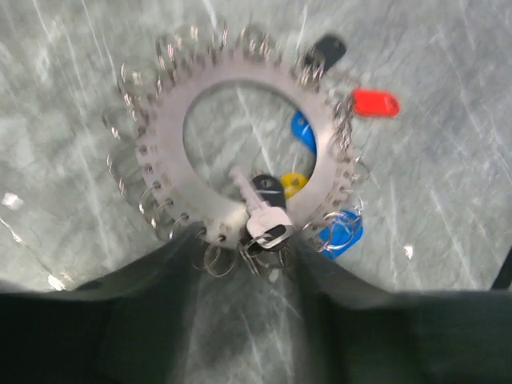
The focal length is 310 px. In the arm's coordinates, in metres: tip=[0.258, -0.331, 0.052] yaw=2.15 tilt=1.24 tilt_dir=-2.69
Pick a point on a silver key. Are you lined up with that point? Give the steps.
Silver key: pixel (266, 216)
Where the gripper would land if it went straight down: (226, 241)
Gap right in the image ≈ 0.018 m
Gap up in the image ≈ 0.013 m
Image right, in the arm's axes = (cos(yaw), sin(yaw)) = (cos(2.15), sin(2.15)) = (-0.547, 0.837)
Image up, in the arm's axes = (-sin(yaw), cos(yaw)) = (-0.837, -0.547)
Move = gap right * image right + gap up * image up = 0.018 * (-0.547, 0.837) + 0.013 * (-0.837, -0.547) = (-0.021, 0.008) m
Target = tip + move = (0.258, -0.331) + (-0.021, 0.008) = (0.237, -0.323) m
Distance to move = sqrt((-0.021)^2 + 0.008^2) = 0.022 m
Lined up (within 0.02 m)? 0.022 >= 0.02, so no
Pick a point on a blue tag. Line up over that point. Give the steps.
Blue tag: pixel (301, 128)
Where the gripper would land if it went straight down: (226, 241)
Gap right in the image ≈ 0.051 m
Gap up in the image ≈ 0.083 m
Image right, in the arm's axes = (cos(yaw), sin(yaw)) = (cos(2.15), sin(2.15)) = (-0.547, 0.837)
Image up, in the arm's axes = (-sin(yaw), cos(yaw)) = (-0.837, -0.547)
Move = gap right * image right + gap up * image up = 0.051 * (-0.547, 0.837) + 0.083 * (-0.837, -0.547) = (-0.097, -0.003) m
Target = tip + move = (0.258, -0.331) + (-0.097, -0.003) = (0.161, -0.334) m
Distance to move = sqrt((-0.097)^2 + (-0.003)^2) = 0.097 m
Lined up before the move (within 0.02 m)? 0.097 >= 0.02, so no
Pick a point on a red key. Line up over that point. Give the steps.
Red key: pixel (372, 103)
Where the gripper would land if it went straight down: (226, 241)
Gap right in the image ≈ 0.113 m
Gap up in the image ≈ 0.116 m
Image right, in the arm's axes = (cos(yaw), sin(yaw)) = (cos(2.15), sin(2.15)) = (-0.547, 0.837)
Image up, in the arm's axes = (-sin(yaw), cos(yaw)) = (-0.837, -0.547)
Move = gap right * image right + gap up * image up = 0.113 * (-0.547, 0.837) + 0.116 * (-0.837, -0.547) = (-0.159, 0.031) m
Target = tip + move = (0.258, -0.331) + (-0.159, 0.031) = (0.099, -0.300) m
Distance to move = sqrt((-0.159)^2 + 0.031^2) = 0.162 m
Lined up before the move (within 0.02 m)? 0.162 >= 0.02, so no
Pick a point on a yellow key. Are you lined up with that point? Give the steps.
Yellow key: pixel (294, 182)
Where the gripper would land if it went straight down: (226, 241)
Gap right in the image ≈ 0.045 m
Gap up in the image ≈ 0.043 m
Image right, in the arm's axes = (cos(yaw), sin(yaw)) = (cos(2.15), sin(2.15)) = (-0.547, 0.837)
Image up, in the arm's axes = (-sin(yaw), cos(yaw)) = (-0.837, -0.547)
Move = gap right * image right + gap up * image up = 0.045 * (-0.547, 0.837) + 0.043 * (-0.837, -0.547) = (-0.061, 0.014) m
Target = tip + move = (0.258, -0.331) + (-0.061, 0.014) = (0.197, -0.317) m
Distance to move = sqrt((-0.061)^2 + 0.014^2) = 0.063 m
Lined up (within 0.02 m)? 0.063 >= 0.02, so no
